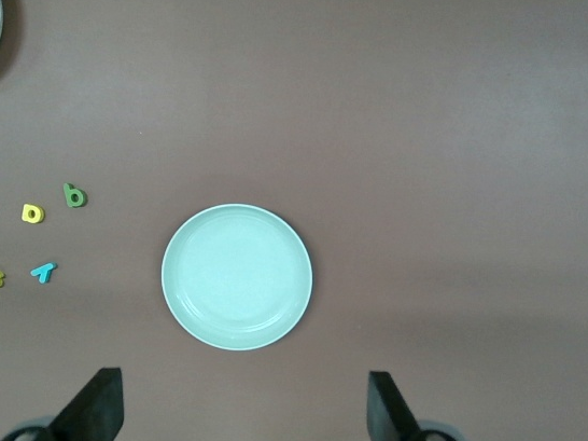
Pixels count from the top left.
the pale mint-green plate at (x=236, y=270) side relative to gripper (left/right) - Left
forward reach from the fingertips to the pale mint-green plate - 40.1 centimetres
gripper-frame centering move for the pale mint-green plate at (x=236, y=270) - Left 4.0 centimetres, down 4.4 centimetres
